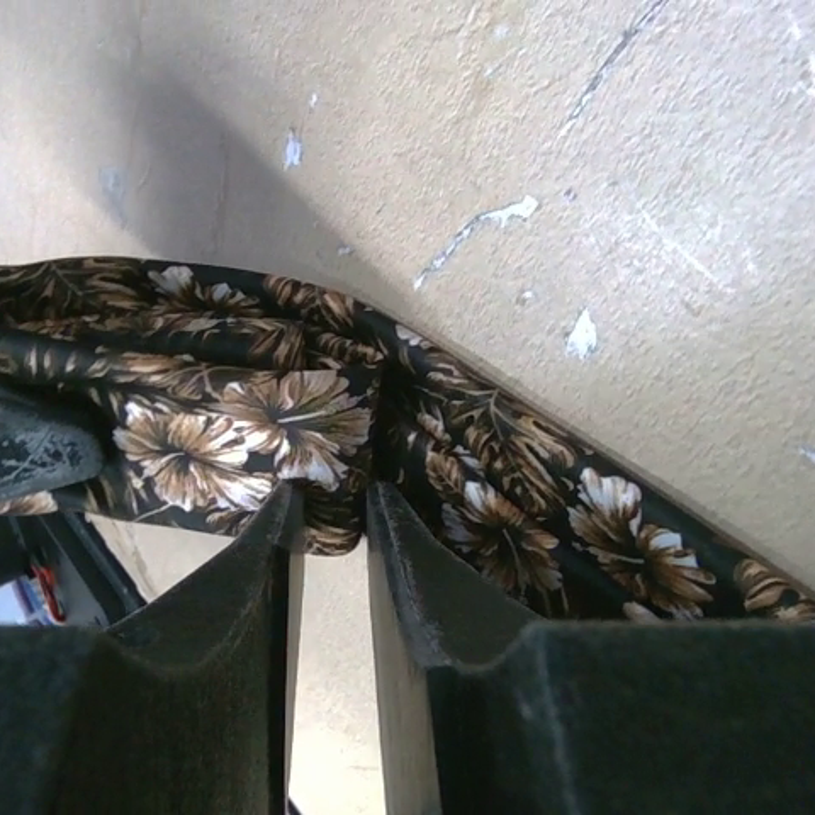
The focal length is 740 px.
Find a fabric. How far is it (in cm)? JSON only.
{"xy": [252, 382], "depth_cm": 13.4}
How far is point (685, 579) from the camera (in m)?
0.106
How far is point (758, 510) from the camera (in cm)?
10.0
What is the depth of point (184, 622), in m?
0.077
